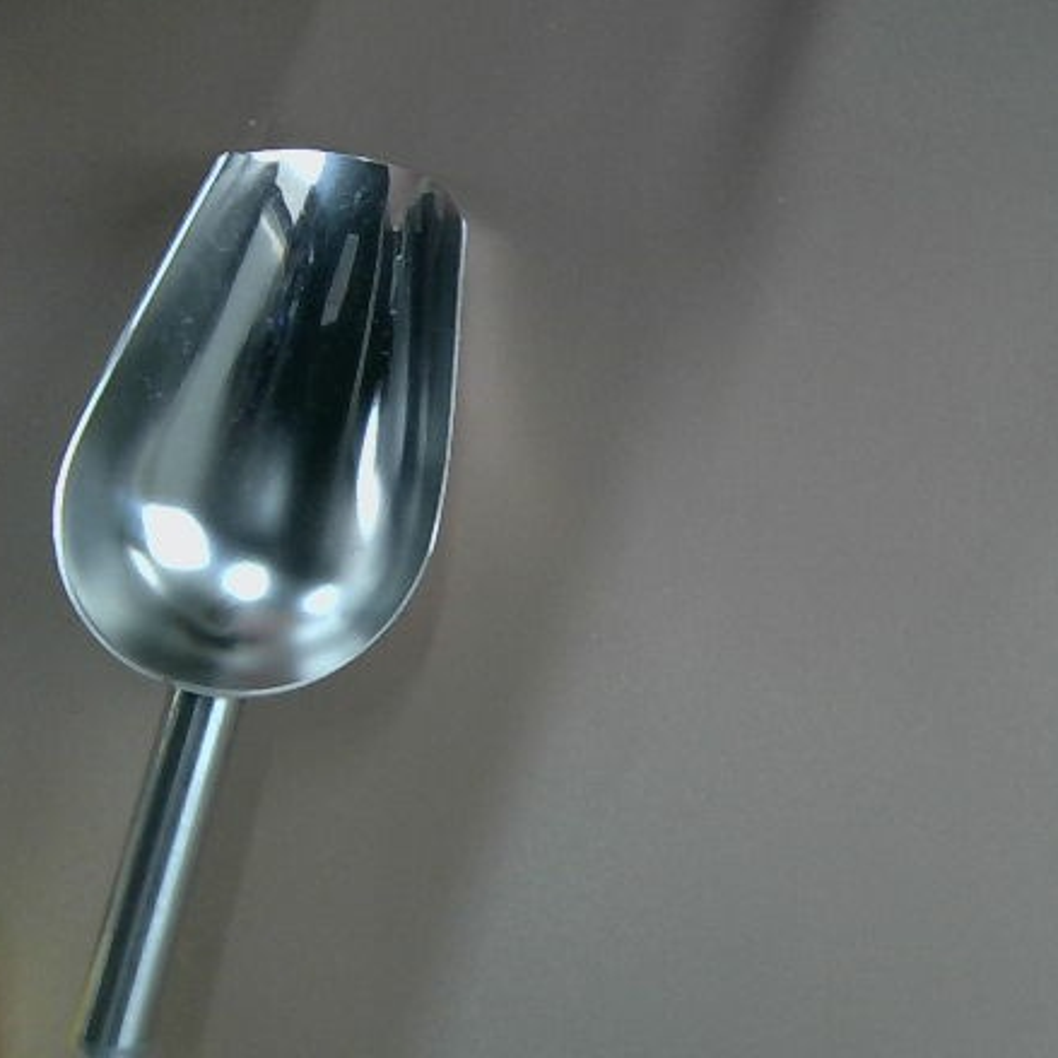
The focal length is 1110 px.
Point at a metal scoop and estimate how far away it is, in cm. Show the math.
Position in the image: (247, 504)
Endpoints: (54, 520), (347, 661)
Size in pixels = sqrt((347 - 54)**2 + (661 - 520)**2) = 325 px
Actual size ~ 8.2 cm
Distance = focal length * actual size / size in pixels = 1110 * 8.2 / 325 = 28.0 cm
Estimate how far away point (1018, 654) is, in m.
0.310
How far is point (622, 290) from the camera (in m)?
0.310
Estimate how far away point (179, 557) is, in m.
0.290
